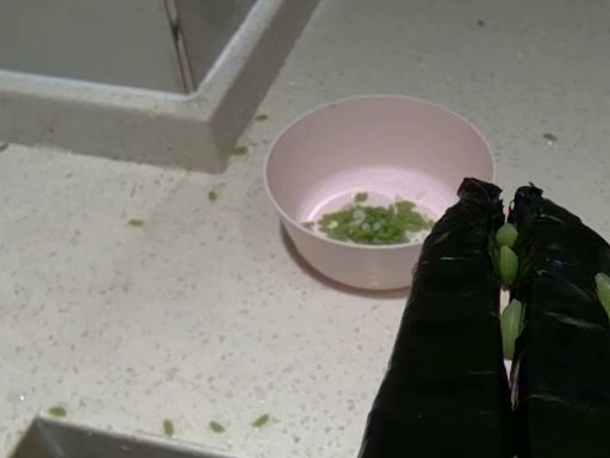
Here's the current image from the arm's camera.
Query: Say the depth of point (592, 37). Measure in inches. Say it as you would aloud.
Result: Twenty-two inches.
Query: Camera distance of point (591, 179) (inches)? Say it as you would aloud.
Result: Seventeen inches.
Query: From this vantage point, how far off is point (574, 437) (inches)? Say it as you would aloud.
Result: Three inches.
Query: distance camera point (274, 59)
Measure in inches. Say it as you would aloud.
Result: Twenty-one inches.
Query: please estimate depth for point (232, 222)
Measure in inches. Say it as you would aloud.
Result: Seventeen inches.
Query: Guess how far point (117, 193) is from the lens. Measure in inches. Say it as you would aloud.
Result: Eighteen inches.
